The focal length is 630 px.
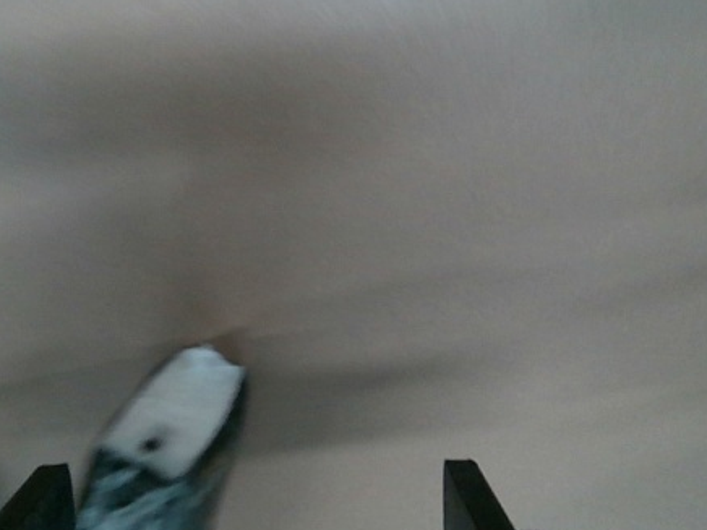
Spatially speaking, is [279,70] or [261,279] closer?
[279,70]

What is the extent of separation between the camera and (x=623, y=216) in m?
0.179

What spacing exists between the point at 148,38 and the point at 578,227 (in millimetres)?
125

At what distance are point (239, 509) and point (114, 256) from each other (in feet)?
0.313

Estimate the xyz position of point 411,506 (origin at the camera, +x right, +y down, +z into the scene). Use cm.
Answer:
(1.9, 8.0, 21.3)

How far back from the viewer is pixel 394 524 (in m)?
0.215

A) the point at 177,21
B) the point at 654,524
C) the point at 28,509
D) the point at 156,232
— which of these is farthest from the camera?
the point at 654,524

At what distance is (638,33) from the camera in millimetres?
161

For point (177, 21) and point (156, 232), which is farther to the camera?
point (156, 232)

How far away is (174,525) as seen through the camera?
14.9 centimetres

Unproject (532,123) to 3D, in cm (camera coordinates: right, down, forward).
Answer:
(4.7, -3.7, 16.7)

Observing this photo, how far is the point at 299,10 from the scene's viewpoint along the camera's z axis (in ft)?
0.496

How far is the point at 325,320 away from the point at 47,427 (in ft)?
0.309

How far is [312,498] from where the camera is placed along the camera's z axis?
8.19 inches

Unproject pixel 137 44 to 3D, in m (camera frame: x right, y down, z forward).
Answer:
(-0.054, -0.055, 0.151)

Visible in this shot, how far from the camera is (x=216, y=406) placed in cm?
17.2

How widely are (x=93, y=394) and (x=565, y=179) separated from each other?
0.151 metres

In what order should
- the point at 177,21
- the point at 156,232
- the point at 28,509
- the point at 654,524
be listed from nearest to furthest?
the point at 28,509, the point at 177,21, the point at 156,232, the point at 654,524

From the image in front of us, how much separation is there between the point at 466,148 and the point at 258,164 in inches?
2.17

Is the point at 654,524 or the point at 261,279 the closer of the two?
the point at 261,279

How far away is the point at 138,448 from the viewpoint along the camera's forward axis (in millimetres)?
153

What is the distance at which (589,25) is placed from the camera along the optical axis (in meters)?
0.159

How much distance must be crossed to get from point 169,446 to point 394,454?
7.8 centimetres
